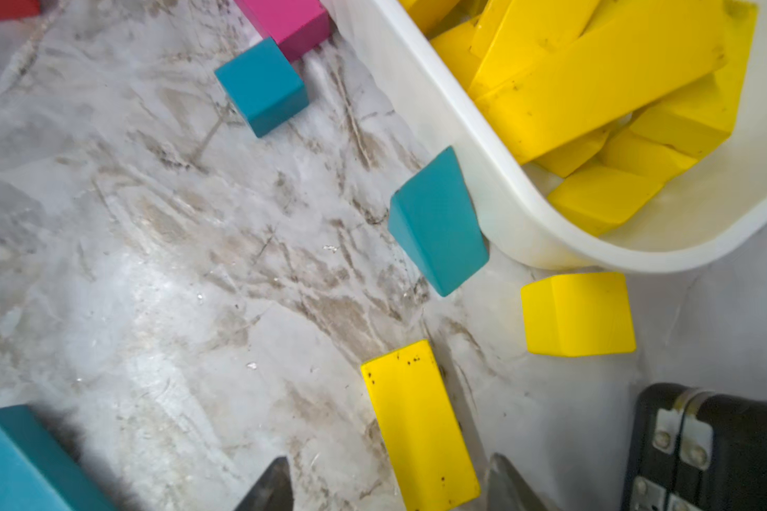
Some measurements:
[INFO] jaw tip to the black case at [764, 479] distance: 11 centimetres
[INFO] the chunky yellow block distance from fingertips: 9 centimetres
[INFO] estimated depth of the short yellow bar: 14 centimetres
[INFO] the short yellow bar offset left or right of the fingertips: 1 centimetre to the right
